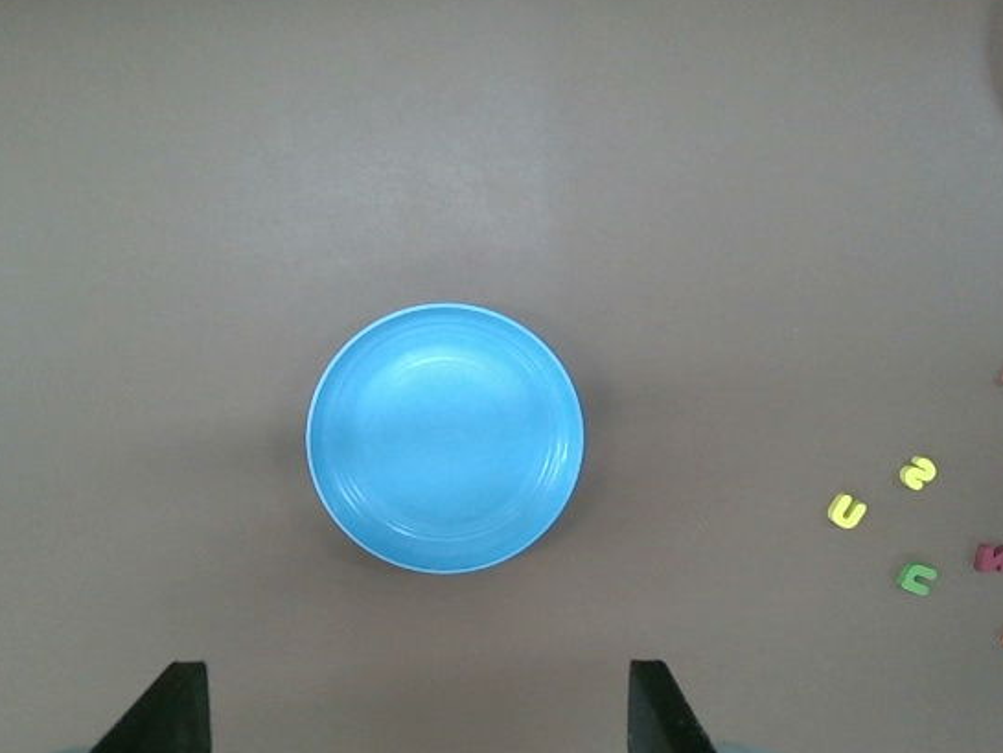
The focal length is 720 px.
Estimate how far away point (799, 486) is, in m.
0.56
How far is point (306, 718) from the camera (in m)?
0.57
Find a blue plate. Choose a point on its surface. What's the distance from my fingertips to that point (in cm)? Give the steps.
Where the fingertips would meet: at (420, 677), depth ≈ 16.4 cm
Blue plate: at (446, 418), depth ≈ 52.6 cm
Forward = object depth − fingertip depth = 52.6 − 16.4 = 36.2 cm
Right of the fingertips ≈ -0.4 cm
Down from the fingertips ≈ -5.4 cm
Distance = √(forward² + right² + down²) = √(36.2² + (-0.4)² + (-5.4)²) = 36.6 cm
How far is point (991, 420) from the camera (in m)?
0.56
